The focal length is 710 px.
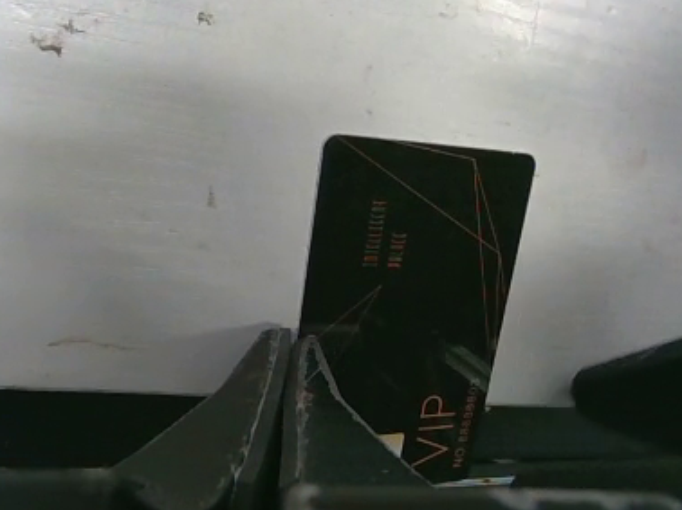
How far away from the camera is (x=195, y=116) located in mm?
131

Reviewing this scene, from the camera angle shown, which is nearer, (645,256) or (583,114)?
(583,114)

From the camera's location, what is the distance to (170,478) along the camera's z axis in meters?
0.073

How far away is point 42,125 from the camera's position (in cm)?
12.0

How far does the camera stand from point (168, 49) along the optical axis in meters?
0.125

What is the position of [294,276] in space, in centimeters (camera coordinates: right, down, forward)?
(-1.0, 0.5, 14.9)

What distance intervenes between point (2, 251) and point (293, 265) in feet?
0.184

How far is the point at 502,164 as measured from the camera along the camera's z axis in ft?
0.532

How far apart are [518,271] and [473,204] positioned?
0.023 m

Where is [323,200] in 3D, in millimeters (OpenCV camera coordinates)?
(-4, -11, 147)

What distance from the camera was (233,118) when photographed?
0.439ft

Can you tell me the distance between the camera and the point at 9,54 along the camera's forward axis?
4.53 inches

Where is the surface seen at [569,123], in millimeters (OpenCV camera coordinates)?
(53, -31, 167)

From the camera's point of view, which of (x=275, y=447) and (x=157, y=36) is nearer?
(x=275, y=447)

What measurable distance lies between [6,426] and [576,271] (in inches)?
5.36

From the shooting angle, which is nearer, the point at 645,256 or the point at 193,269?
the point at 193,269

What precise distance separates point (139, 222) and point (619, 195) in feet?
0.388

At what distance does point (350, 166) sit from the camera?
14.7 cm

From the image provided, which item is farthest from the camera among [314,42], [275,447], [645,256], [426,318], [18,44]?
[645,256]

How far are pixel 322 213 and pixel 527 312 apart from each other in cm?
6.4

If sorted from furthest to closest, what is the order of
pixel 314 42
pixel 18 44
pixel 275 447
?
pixel 314 42
pixel 18 44
pixel 275 447

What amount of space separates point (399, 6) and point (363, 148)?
29 millimetres

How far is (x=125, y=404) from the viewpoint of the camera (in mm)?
141
